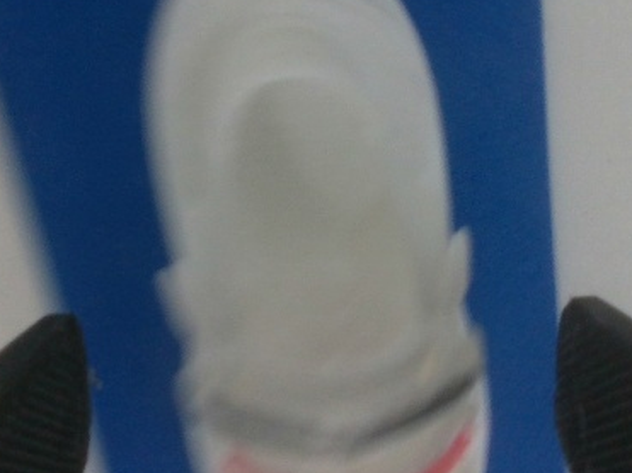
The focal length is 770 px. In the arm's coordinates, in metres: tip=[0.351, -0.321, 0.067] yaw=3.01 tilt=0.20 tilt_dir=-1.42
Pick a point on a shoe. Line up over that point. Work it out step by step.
Shoe: at (302, 210)
Going straight down, the gripper lands at: (337, 282)
Error right in the picture ≈ -0.007 m
Error up in the picture ≈ 0.015 m
Picture right, in the arm's axes = (cos(yaw), sin(yaw)) = (cos(3.01), sin(3.01)) = (-0.991, 0.131)
Picture up, in the arm's axes = (-sin(yaw), cos(yaw)) = (-0.131, -0.991)
Move = error right * picture right + error up * picture up = -0.007 * (-0.991, 0.131) + 0.015 * (-0.131, -0.991) = (0.005, -0.016) m
Target = tip + move = (0.351, -0.321) + (0.005, -0.016) = (0.356, -0.337) m
Distance to move = sqrt(0.005^2 + (-0.016)^2) = 0.017 m
Lined up to begin with (within 0.02 m)? 0.017 < 0.02, so yes
